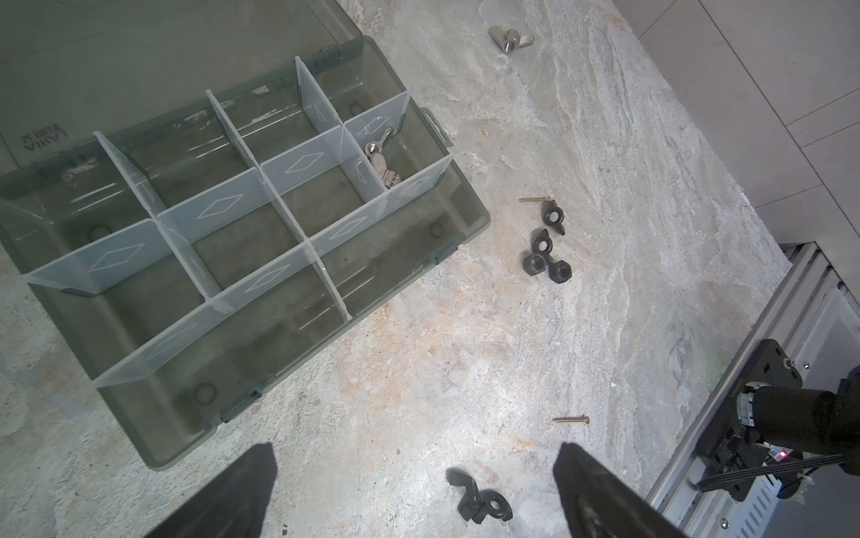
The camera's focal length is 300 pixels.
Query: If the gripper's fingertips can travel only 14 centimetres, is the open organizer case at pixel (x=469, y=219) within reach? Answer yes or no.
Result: No.
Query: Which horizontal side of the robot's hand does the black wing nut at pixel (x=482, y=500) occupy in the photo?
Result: Right.
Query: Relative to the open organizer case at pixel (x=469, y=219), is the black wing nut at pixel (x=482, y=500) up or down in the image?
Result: Down.
